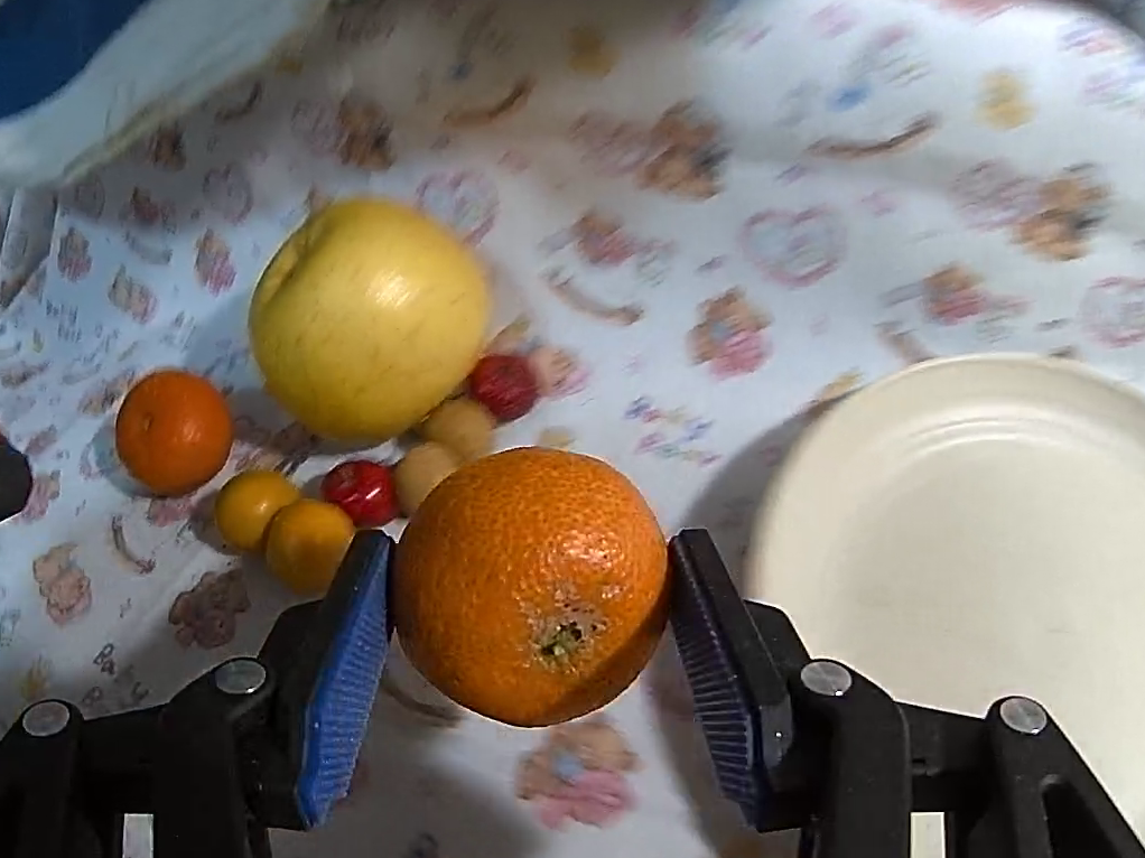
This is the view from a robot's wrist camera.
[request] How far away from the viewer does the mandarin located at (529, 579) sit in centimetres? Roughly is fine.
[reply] Around 10 cm.
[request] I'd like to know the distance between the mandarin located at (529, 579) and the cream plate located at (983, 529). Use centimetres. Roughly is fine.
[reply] Around 16 cm.
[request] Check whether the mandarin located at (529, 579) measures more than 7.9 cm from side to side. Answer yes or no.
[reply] No.
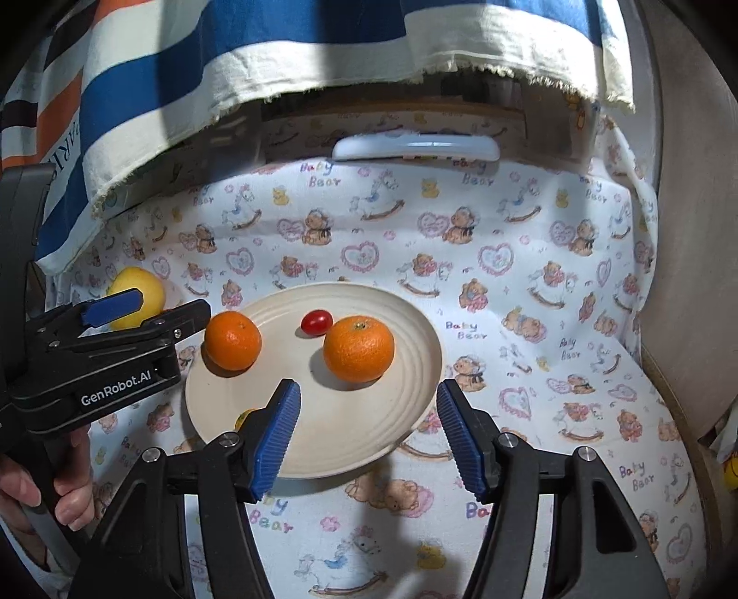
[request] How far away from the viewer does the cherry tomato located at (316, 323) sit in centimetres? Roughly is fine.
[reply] Around 24 cm.
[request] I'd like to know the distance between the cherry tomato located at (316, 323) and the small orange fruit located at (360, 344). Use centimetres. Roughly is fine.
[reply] Around 7 cm.
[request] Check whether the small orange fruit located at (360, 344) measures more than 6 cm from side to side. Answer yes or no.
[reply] No.
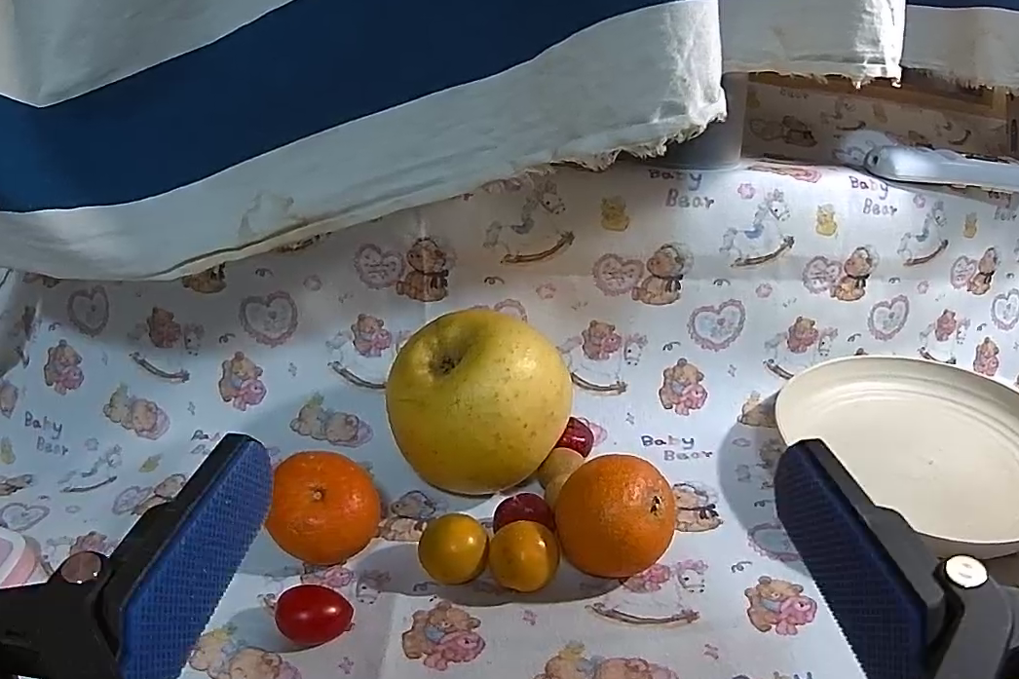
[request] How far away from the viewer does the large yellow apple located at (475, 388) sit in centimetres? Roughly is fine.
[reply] Around 24 cm.
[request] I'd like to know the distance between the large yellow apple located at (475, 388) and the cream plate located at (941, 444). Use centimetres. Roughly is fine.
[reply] Around 27 cm.
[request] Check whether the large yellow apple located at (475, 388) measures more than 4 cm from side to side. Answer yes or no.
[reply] Yes.
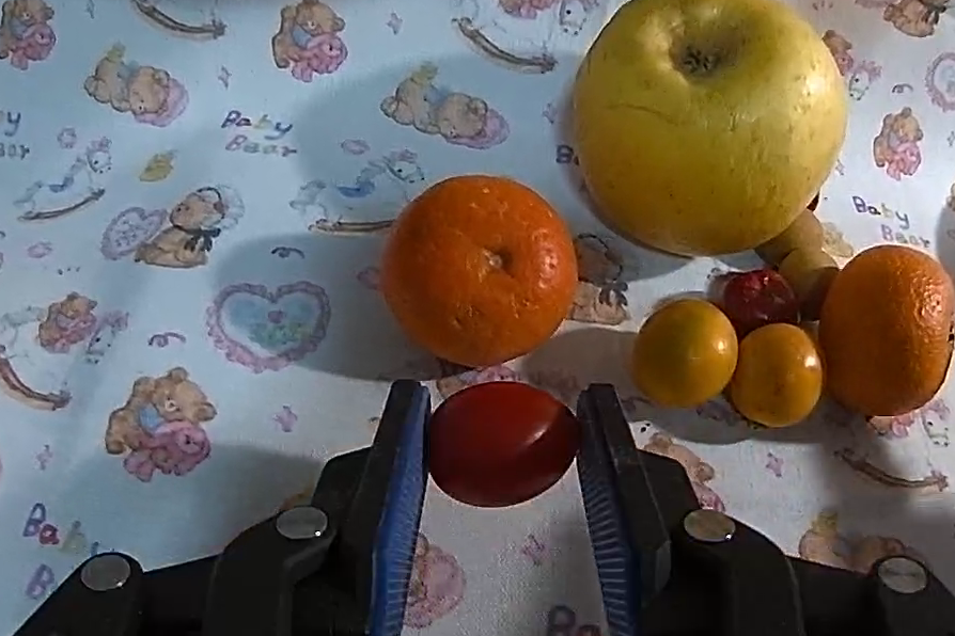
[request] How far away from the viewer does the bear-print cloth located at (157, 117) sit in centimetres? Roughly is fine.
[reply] Around 24 cm.
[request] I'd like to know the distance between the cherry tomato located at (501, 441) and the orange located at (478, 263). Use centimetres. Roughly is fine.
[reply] Around 6 cm.
